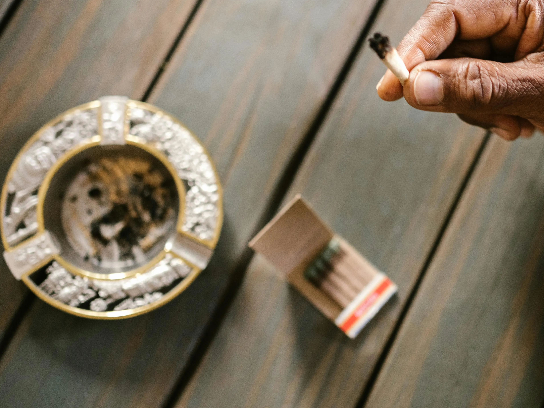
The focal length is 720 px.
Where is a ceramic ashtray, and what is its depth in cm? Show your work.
Location: (109, 210)
Edges: (17, 277), (202, 145)
Size in the image = sqrt((202 - 17)^2 + (277 - 145)^2) = 227 px
Actual size ≈ 12.3 cm
Depth = focal length * actual size / size in the image = 720 * 12.3 / 227 = 39.0 cm
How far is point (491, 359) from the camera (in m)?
0.410
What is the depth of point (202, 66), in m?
0.434
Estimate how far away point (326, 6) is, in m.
0.439
